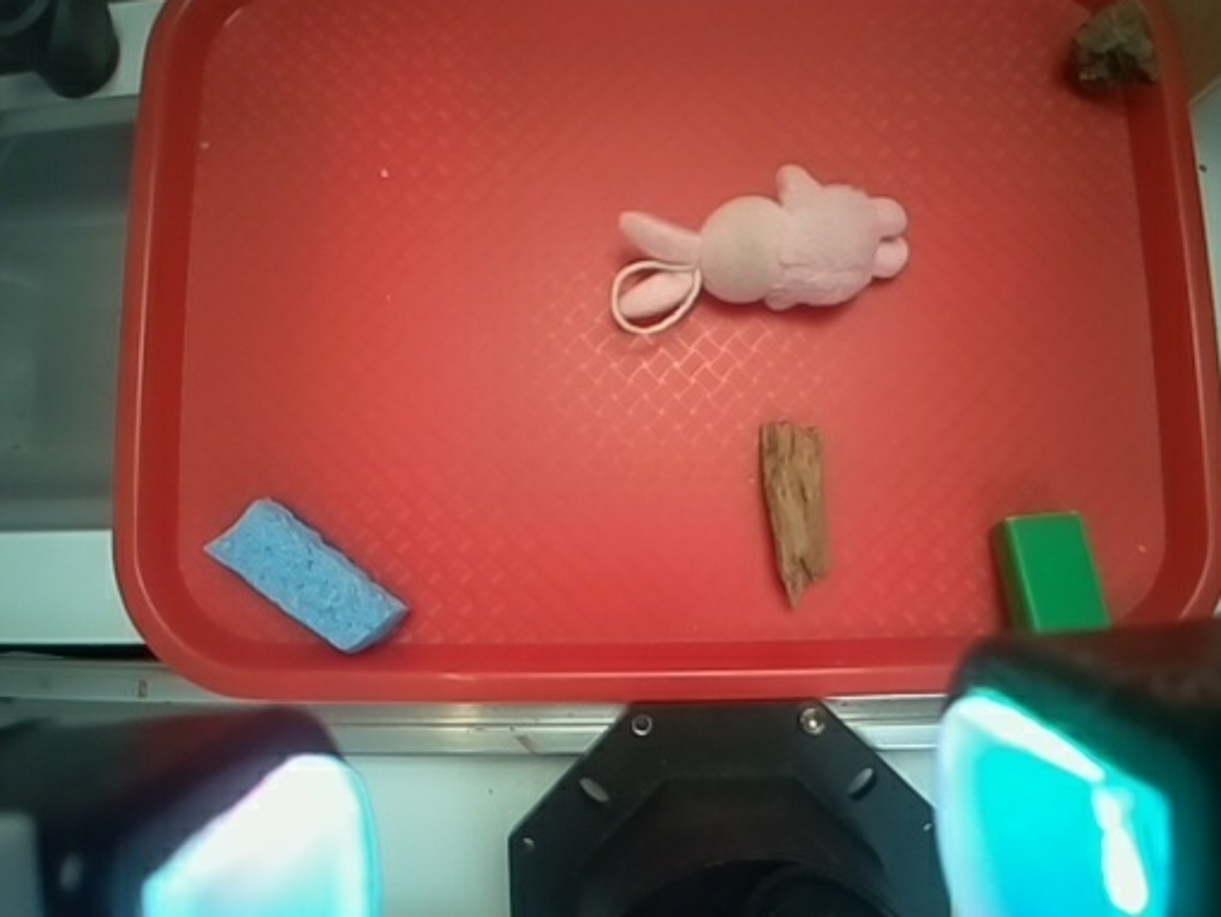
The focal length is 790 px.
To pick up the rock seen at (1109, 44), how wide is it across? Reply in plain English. From the image, the width of the rock seen at (1109, 44) is estimated at 0.030 metres.
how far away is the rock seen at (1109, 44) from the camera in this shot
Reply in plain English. Measured from the camera, the rock seen at (1109, 44) is 0.289 metres away.
